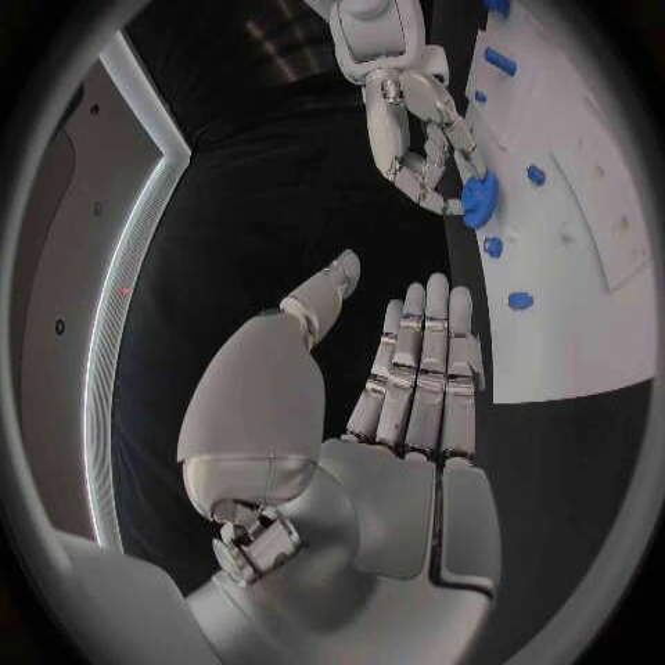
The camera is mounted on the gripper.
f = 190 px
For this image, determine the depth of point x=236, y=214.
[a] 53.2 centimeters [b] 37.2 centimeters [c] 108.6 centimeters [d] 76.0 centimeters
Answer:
[d] 76.0 centimeters
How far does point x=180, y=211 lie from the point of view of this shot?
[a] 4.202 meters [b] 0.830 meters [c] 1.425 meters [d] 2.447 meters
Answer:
[b] 0.830 meters
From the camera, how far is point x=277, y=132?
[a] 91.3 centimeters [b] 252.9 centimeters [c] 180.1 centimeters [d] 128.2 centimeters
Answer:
[a] 91.3 centimeters
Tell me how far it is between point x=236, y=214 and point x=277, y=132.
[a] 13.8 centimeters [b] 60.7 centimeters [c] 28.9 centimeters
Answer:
[b] 60.7 centimeters
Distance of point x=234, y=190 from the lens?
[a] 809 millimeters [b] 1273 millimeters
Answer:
[a] 809 millimeters
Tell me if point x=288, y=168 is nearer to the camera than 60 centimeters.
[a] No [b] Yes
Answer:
[a] No
